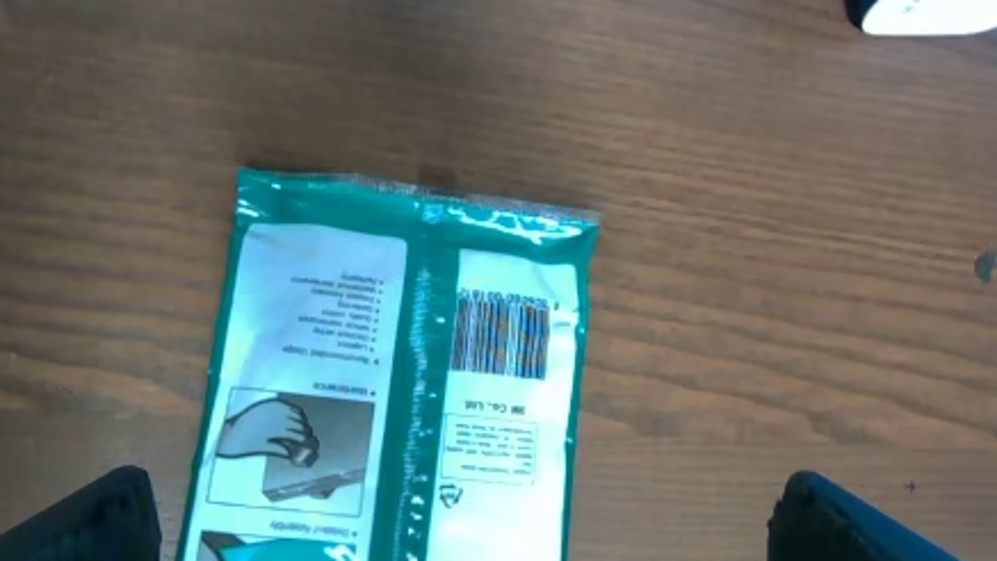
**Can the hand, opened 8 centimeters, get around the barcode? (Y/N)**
Y.

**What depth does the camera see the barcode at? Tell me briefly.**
It's roughly 27.7 centimeters from the lens.

